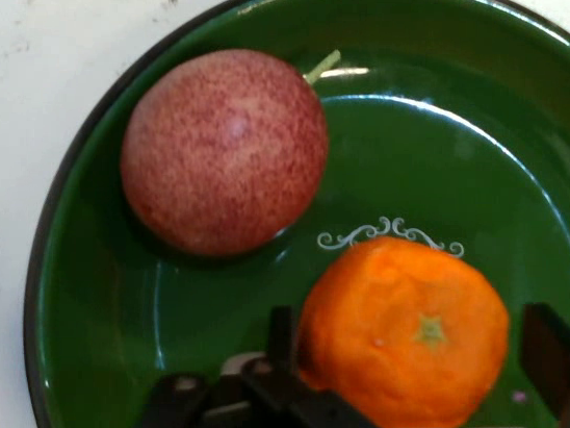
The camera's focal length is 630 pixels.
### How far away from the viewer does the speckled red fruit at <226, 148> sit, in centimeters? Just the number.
17.4

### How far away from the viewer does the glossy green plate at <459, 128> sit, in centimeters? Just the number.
24.0

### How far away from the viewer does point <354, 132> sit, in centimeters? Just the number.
23.7

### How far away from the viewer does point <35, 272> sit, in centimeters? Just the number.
19.1

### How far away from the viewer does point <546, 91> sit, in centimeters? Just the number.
23.1

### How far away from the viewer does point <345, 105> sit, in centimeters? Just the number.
23.9

